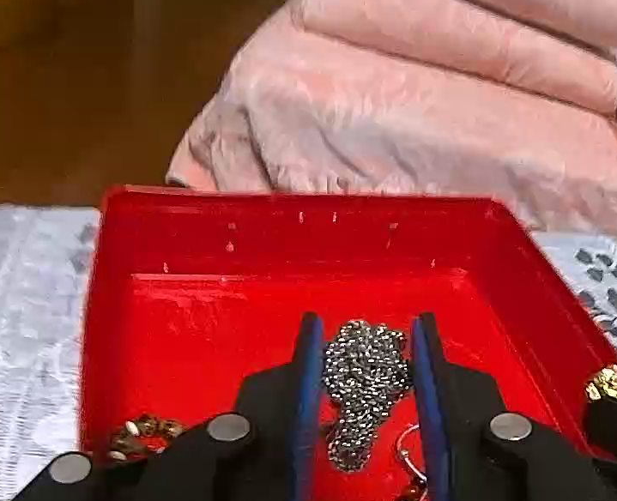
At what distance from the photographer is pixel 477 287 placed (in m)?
0.359

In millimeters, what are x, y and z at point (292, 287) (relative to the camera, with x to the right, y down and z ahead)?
(-10, 24, 333)

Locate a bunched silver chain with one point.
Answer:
[364,393]

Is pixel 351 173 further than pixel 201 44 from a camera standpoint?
No

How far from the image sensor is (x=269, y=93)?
71.0 centimetres

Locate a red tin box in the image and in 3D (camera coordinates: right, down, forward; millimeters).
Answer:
(299, 243), at (-5, -4, 320)

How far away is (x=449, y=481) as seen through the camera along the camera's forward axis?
0.071 meters

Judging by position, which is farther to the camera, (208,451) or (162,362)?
(162,362)

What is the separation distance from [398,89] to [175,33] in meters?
1.504

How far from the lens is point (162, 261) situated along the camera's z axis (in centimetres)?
30.8

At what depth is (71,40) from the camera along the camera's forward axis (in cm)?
174.1

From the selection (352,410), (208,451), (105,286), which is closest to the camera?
(208,451)

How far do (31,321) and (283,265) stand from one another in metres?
0.158

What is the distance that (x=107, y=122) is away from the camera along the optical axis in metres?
1.358

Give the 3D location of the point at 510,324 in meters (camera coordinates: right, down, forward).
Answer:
(0.131, 0.051, 0.327)

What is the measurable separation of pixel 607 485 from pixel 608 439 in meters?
0.093

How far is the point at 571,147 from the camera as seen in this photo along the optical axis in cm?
75.1

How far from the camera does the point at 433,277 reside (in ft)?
1.185

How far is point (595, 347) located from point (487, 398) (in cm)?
20.3
